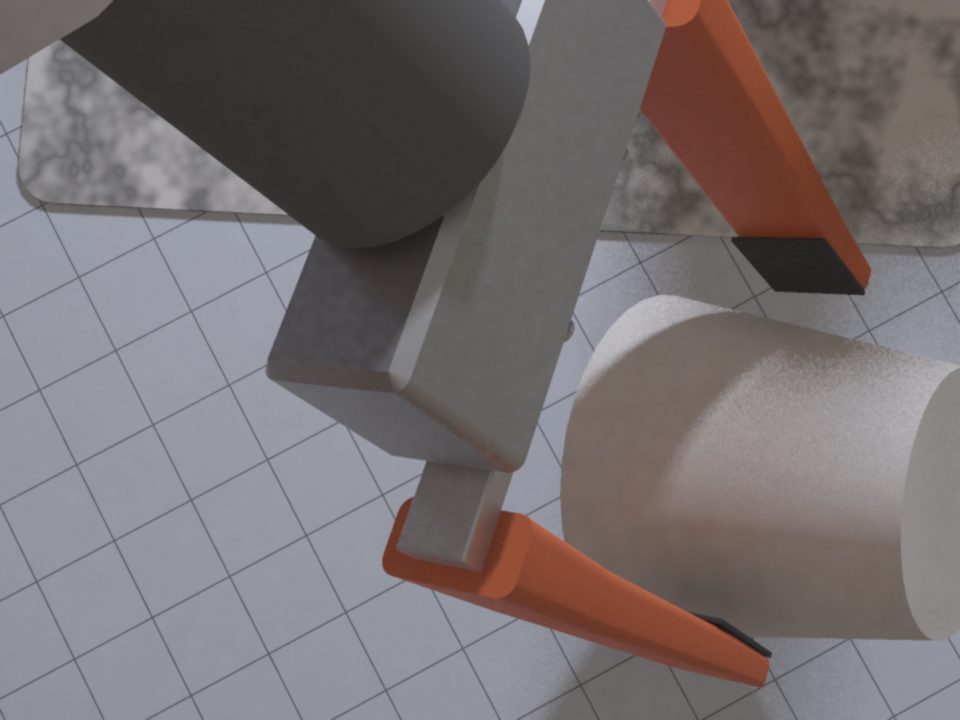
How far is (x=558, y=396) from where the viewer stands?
0.42 m

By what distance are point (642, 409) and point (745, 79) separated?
8.2cm

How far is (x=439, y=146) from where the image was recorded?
201 mm

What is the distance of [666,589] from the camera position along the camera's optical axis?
1.079 feet

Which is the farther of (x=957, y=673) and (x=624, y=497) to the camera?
(x=957, y=673)

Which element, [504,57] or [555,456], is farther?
[555,456]

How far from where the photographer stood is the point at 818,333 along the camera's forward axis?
0.34 metres

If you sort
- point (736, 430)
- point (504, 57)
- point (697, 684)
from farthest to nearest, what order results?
point (697, 684)
point (736, 430)
point (504, 57)

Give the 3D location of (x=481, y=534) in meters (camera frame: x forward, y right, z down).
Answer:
(0.235, 0.000, 0.029)

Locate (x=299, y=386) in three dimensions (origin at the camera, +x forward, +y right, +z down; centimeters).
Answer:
(22.2, -2.8, 0.4)

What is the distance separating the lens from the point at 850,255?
0.33 metres

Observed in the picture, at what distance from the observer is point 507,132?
208mm

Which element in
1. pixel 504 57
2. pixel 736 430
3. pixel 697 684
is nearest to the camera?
pixel 504 57

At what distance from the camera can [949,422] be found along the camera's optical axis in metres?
0.31

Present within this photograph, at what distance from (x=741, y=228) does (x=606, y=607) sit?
112mm

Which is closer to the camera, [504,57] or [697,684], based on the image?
[504,57]

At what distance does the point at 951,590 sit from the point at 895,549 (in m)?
0.03

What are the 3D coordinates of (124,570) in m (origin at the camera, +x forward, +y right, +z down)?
(0.418, -0.105, 0.062)

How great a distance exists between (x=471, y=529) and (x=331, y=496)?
19.3cm

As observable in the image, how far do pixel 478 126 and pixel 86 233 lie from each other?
0.26 meters

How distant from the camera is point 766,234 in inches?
12.93

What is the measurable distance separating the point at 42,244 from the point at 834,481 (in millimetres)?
253

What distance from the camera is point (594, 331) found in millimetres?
428
